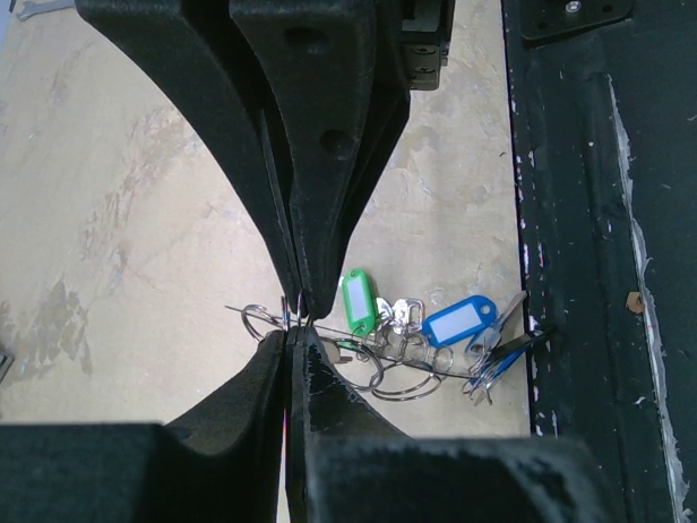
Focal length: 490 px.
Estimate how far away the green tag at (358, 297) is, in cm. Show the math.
Physical size ≈ 4.7 cm
Edge pixels: (354, 268), (364, 334)
Size in pixels = √((364 − 354)² + (334 − 268)²) = 67 px
Depth = focal length × physical size ÷ size in pixels = 490 × 4.7 ÷ 67 = 34.4 cm
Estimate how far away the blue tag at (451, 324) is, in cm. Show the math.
Physical size ≈ 4.7 cm
Edge pixels: (427, 336), (495, 305)
Size in pixels = √((495 − 427)² + (336 − 305)²) = 75 px
Depth = focal length × physical size ÷ size in pixels = 490 × 4.7 ÷ 75 = 30.7 cm
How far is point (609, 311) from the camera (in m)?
0.276
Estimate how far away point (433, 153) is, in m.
0.359
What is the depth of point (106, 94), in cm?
56.3
